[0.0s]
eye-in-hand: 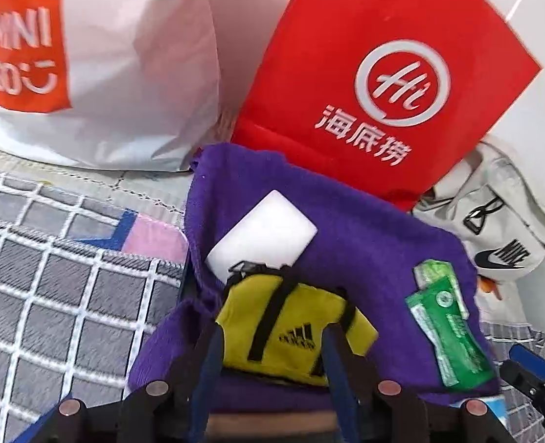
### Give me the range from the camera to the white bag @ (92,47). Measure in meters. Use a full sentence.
The depth of the white bag @ (92,47) is 0.122 metres.

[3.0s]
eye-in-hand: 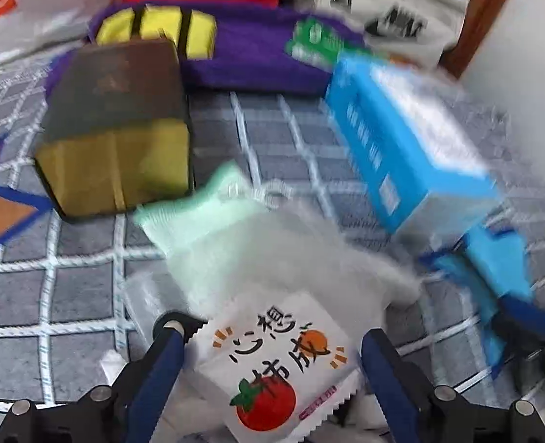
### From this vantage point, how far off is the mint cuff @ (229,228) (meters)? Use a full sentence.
The camera sees the mint cuff @ (229,228) at a depth of 0.151 metres.

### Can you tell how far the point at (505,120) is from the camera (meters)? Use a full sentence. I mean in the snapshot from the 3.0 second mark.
The range from the camera to the point at (505,120) is 0.464 metres.

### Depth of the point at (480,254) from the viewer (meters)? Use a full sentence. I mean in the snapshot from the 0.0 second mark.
The point at (480,254) has a depth from the camera of 0.357 metres.

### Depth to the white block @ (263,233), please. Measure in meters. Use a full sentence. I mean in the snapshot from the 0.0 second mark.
The camera sees the white block @ (263,233) at a depth of 0.216 metres.

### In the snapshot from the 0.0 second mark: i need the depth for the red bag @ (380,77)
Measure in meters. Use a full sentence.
Along the camera's viewing axis, the red bag @ (380,77) is 0.219 metres out.

